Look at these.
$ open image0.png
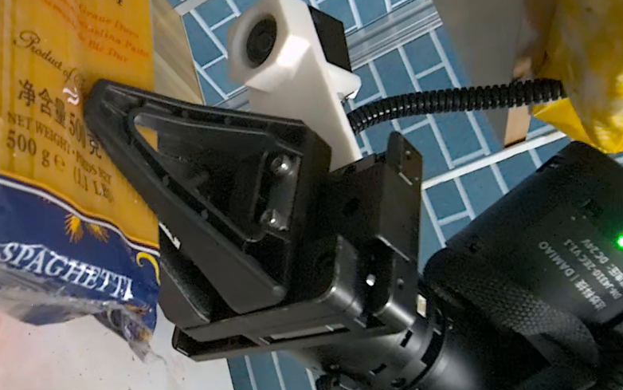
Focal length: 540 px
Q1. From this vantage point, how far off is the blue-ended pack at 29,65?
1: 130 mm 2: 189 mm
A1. 1: 130 mm

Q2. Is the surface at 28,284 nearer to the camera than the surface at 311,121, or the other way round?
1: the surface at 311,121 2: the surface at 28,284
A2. 2: the surface at 28,284

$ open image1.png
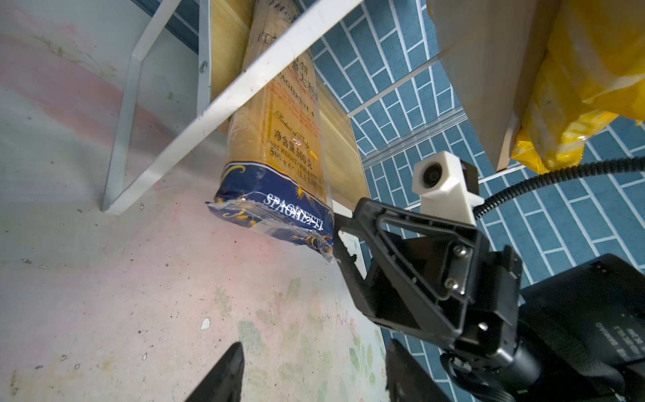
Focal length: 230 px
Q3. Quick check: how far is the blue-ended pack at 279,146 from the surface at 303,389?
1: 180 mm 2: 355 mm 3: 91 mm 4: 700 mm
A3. 2: 355 mm

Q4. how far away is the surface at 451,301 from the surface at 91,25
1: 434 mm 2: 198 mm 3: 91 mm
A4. 1: 434 mm

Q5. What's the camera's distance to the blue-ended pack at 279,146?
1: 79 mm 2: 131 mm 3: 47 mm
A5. 2: 131 mm

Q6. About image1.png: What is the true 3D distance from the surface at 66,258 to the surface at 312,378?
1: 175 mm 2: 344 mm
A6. 2: 344 mm

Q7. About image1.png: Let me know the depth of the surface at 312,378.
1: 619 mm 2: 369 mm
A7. 2: 369 mm

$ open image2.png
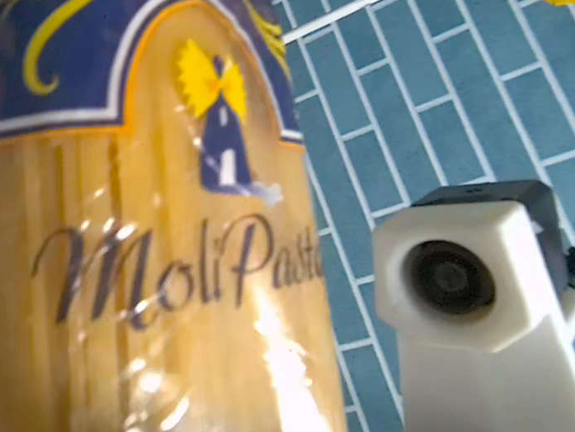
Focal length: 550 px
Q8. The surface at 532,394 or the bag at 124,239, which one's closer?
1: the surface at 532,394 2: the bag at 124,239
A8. 2: the bag at 124,239

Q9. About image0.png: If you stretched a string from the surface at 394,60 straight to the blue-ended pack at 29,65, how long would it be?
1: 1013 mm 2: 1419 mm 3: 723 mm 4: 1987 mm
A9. 3: 723 mm

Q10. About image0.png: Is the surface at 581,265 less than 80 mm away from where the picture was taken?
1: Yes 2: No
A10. 2: No

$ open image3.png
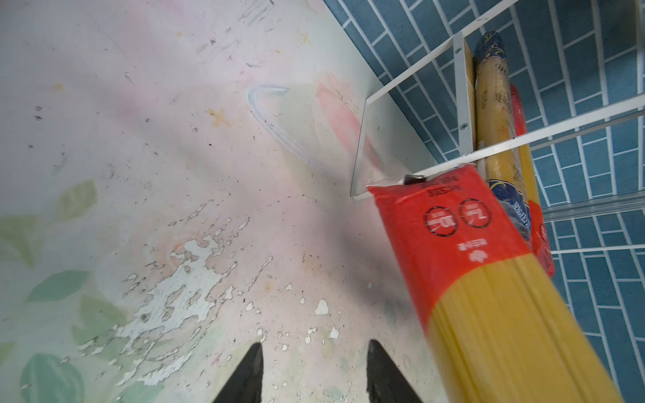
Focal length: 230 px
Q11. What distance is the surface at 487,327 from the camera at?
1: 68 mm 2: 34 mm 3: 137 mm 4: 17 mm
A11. 3: 137 mm

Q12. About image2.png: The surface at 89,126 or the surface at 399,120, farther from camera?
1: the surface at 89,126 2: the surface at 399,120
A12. 2: the surface at 399,120

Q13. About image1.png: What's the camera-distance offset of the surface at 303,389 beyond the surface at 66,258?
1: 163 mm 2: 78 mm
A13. 1: 163 mm

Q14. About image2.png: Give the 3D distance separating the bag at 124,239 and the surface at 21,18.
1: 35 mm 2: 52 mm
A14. 1: 35 mm

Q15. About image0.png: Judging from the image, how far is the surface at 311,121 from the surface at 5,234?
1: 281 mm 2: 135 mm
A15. 2: 135 mm

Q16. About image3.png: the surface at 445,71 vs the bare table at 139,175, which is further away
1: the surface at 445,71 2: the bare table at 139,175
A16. 1: the surface at 445,71

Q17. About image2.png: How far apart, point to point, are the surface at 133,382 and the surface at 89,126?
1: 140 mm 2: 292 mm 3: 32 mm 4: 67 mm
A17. 3: 32 mm

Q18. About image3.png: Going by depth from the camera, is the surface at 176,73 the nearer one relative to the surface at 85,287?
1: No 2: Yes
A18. 1: No

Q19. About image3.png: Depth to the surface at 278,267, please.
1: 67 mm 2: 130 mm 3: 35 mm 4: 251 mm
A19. 4: 251 mm

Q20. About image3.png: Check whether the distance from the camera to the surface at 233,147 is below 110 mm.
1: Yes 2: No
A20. 2: No

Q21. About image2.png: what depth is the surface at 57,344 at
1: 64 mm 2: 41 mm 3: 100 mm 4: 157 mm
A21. 1: 64 mm

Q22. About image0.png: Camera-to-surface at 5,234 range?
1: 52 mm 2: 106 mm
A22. 2: 106 mm

